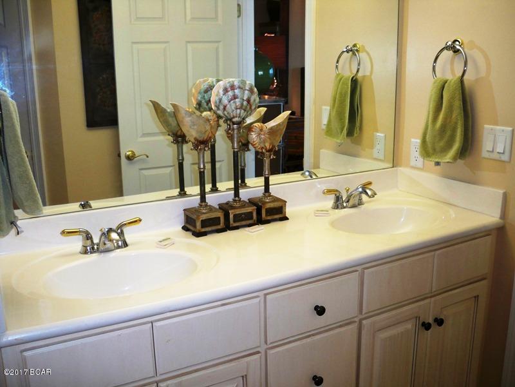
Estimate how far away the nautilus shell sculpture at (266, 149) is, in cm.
185.3
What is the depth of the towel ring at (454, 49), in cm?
190.4
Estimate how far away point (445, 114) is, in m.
1.885
